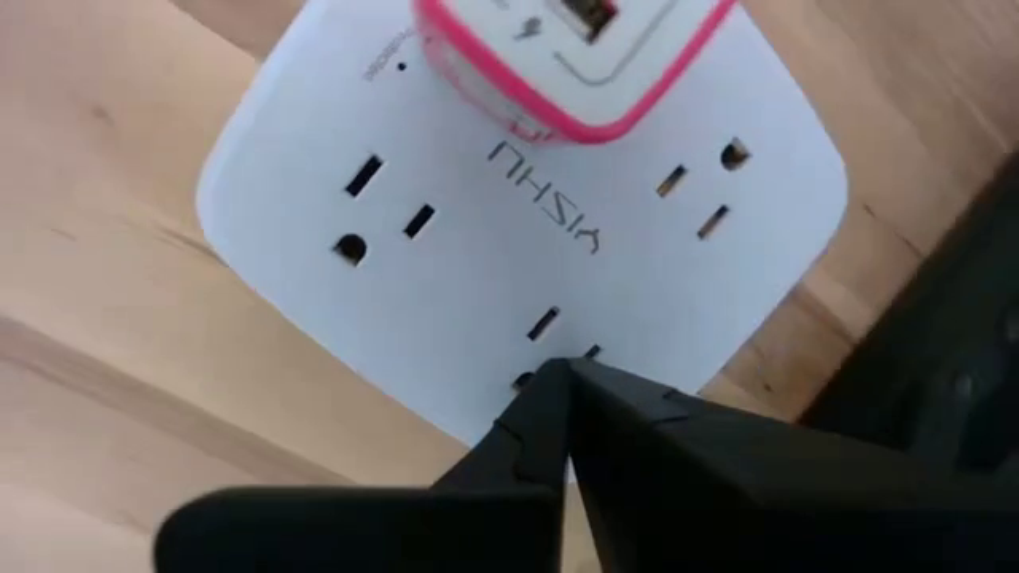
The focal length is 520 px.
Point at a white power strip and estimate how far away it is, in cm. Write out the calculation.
Pixel: (624, 249)
Edges: (200, 216), (832, 232)
Apparent size = √((832 − 200)² + (232 − 216)²) = 632 px
Actual size ≈ 12.1 cm
Distance = focal length × actual size / apparent size = 520 × 12.1 / 632 = 10.0 cm
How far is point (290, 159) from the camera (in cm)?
8.6
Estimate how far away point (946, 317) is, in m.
0.14
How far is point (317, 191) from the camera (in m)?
0.09
